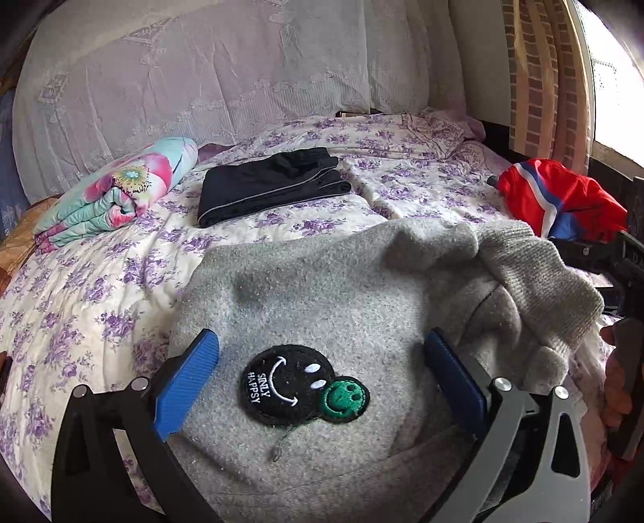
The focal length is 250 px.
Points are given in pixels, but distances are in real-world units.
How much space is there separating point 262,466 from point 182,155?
2.347 ft

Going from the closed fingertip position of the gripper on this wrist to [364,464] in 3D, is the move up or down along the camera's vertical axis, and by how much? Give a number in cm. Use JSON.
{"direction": "down", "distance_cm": 3.8}

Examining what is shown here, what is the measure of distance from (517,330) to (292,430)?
113 mm

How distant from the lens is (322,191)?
0.407 meters

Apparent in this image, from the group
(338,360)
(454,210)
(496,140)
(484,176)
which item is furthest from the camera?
(496,140)

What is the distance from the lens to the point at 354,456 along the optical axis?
0.069m

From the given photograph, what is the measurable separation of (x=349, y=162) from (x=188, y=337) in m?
0.556

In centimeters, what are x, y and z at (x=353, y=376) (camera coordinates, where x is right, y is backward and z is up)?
(1.3, -8.9, -4.4)

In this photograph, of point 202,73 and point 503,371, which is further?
point 202,73

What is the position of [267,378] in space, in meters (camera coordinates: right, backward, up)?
(-0.021, -0.089, -0.045)

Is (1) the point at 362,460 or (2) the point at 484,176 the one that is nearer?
(1) the point at 362,460

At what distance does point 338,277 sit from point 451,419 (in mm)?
84

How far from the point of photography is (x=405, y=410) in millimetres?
78

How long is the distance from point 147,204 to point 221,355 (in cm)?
44.3

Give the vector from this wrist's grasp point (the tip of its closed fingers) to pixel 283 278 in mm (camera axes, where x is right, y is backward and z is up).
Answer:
(-18, 7, 27)

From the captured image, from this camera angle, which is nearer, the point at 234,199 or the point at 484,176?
the point at 234,199

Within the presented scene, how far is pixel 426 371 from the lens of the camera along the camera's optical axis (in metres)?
0.091

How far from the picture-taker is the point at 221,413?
0.271 feet

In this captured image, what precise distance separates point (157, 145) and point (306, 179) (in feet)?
1.607

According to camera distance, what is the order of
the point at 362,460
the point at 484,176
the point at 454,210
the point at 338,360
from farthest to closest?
the point at 484,176
the point at 454,210
the point at 338,360
the point at 362,460

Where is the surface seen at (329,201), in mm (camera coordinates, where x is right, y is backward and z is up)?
(15, -392, 101)

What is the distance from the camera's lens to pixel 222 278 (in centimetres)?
13.1

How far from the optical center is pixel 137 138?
1.946 feet

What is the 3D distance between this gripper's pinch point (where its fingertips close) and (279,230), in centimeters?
21.2

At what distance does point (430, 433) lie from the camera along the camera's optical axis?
0.071 m

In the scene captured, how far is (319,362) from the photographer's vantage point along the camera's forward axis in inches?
3.61

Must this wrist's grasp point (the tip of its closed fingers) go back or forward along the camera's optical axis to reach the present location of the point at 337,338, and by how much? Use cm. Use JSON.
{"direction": "back", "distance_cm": 2.8}
